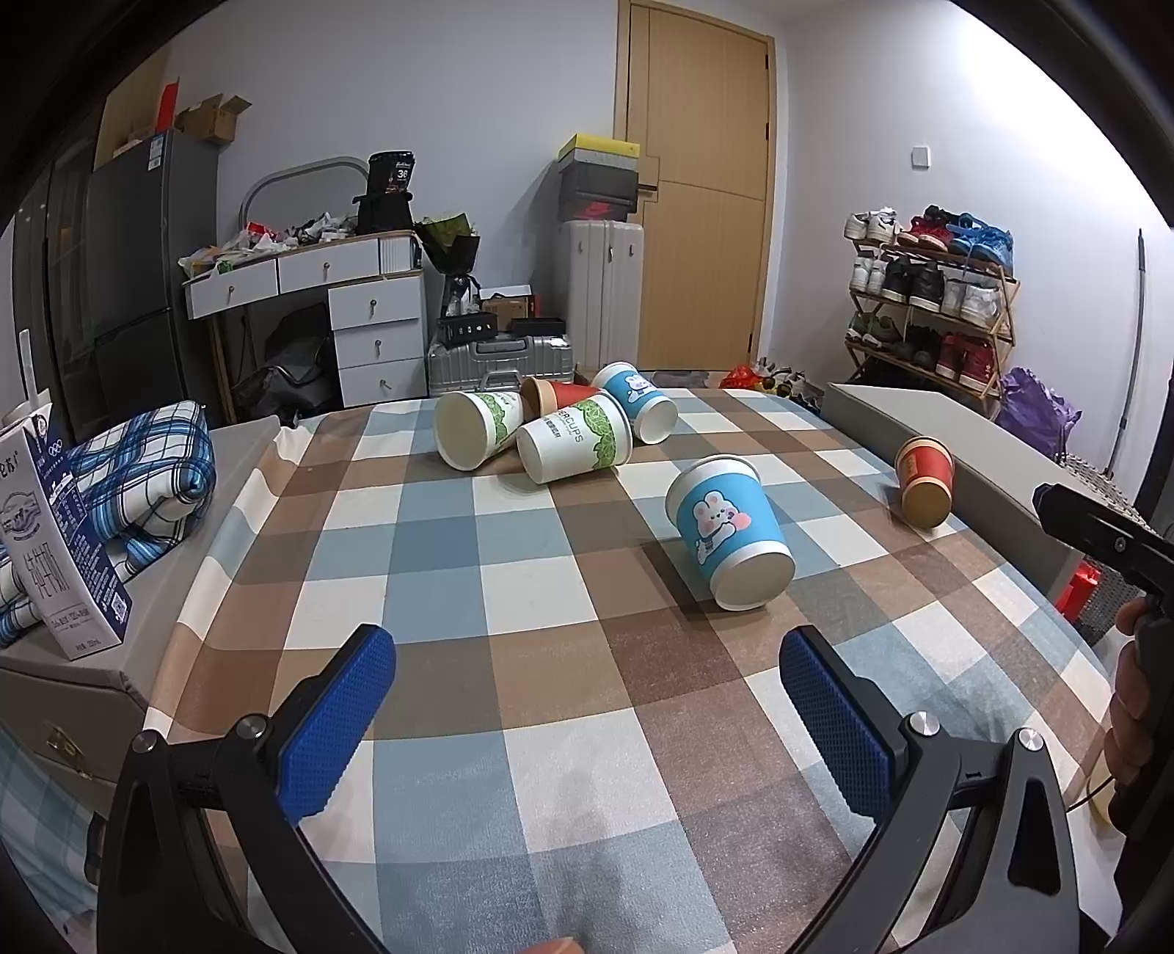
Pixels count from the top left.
how wide would u say the blue cup seen at (728,529) is
In cm, please. Use a full sentence.
Answer:
From the image, the width of the blue cup seen at (728,529) is estimated at 5.7 cm.
How far from the camera would you say the blue cup seen at (728,529) is in cm? Use a full sentence.
Answer:
In camera coordinates, the blue cup seen at (728,529) has a depth of 25.0 cm.
